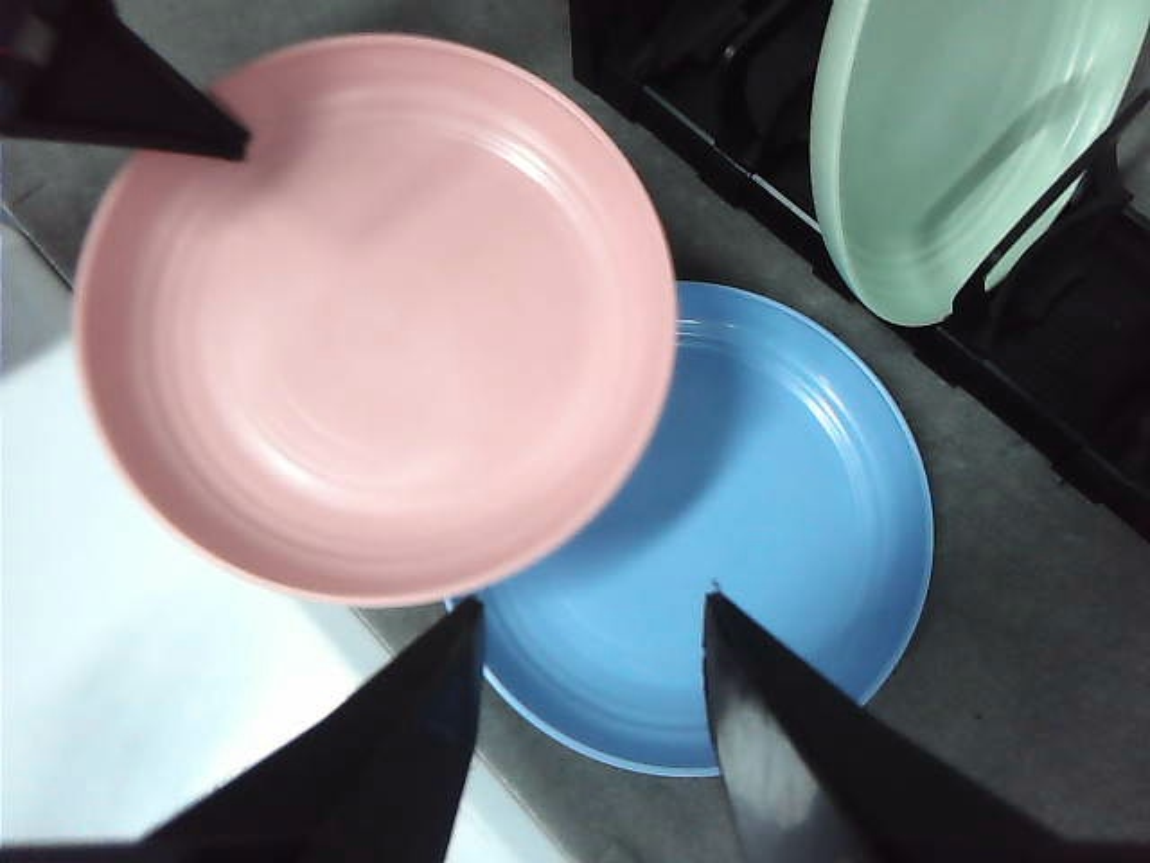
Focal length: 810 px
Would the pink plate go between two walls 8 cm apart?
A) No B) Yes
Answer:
A) No
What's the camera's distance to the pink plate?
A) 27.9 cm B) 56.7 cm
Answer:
A) 27.9 cm
